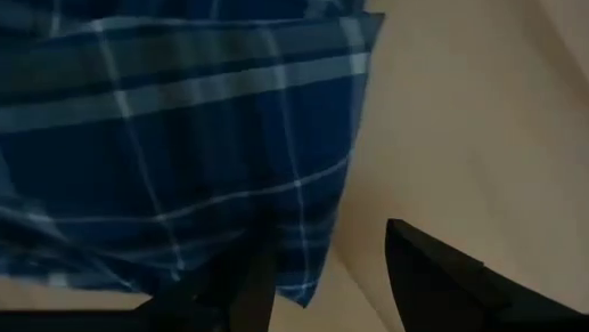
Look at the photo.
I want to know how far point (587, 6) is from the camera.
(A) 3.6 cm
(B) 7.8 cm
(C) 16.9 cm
C
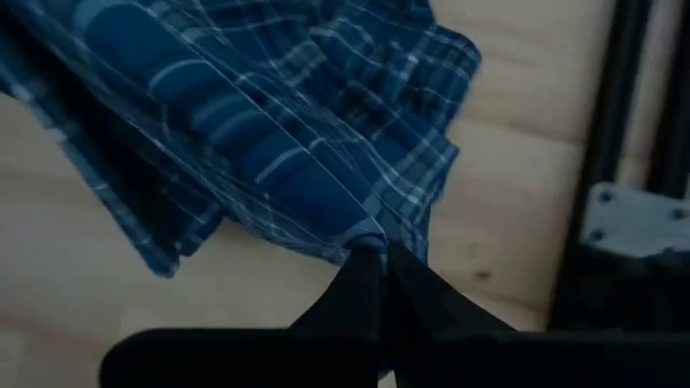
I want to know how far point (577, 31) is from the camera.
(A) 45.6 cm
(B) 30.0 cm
B
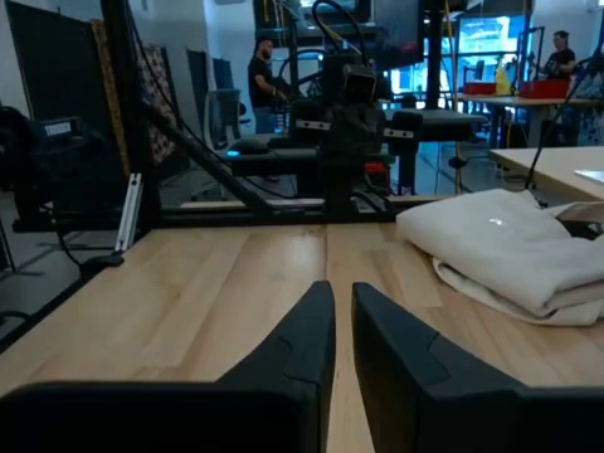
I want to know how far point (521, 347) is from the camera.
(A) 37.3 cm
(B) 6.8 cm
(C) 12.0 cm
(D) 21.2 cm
A
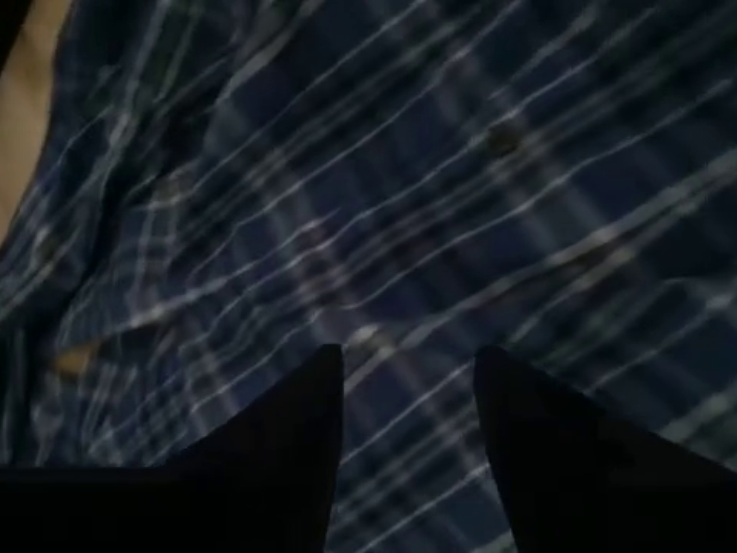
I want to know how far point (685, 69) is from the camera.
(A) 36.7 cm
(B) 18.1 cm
B
